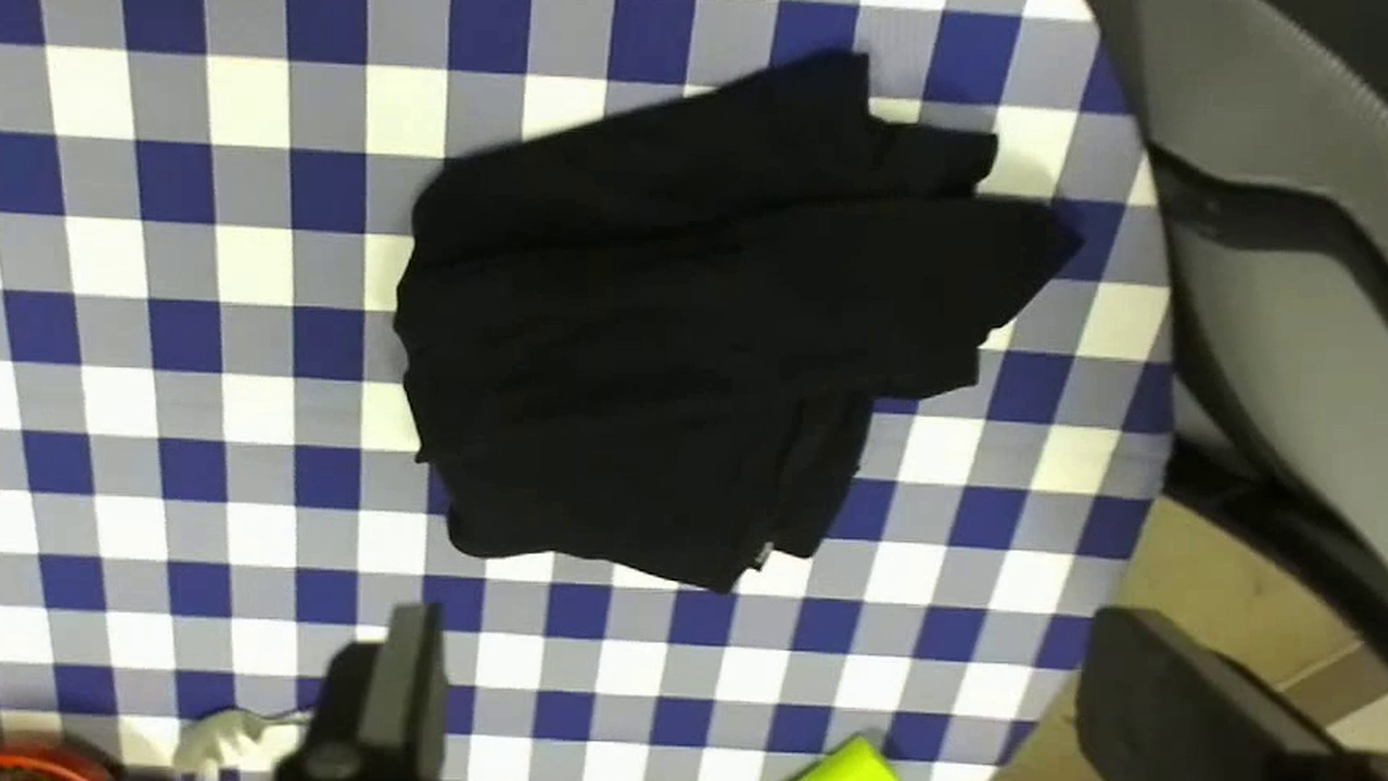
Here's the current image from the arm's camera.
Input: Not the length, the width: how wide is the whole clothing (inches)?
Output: 15.0 inches
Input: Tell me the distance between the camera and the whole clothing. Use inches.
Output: 25.5 inches
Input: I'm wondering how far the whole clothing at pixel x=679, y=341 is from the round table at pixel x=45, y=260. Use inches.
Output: 14.2 inches
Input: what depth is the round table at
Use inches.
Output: 26.1 inches
